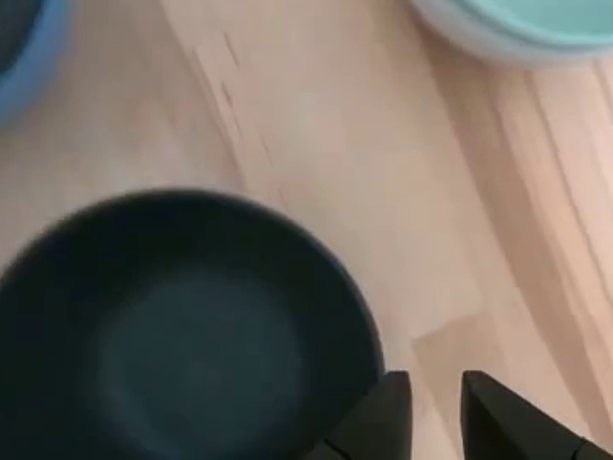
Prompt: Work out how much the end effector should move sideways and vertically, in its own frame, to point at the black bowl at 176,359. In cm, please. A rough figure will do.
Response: The sideways and vertical offset from the gripper's axis to the black bowl at 176,359 is 11 centimetres left and 6 centimetres down.

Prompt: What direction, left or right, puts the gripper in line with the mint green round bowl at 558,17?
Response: From what I can see, right.

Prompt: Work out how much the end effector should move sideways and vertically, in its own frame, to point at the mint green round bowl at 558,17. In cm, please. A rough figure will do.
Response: The gripper should go 6 centimetres right and 9 centimetres up.

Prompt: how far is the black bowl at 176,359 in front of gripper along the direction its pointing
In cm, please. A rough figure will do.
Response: Around 13 centimetres to go.

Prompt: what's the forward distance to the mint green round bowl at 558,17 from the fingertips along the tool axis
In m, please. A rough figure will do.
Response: Still 0.17 metres.

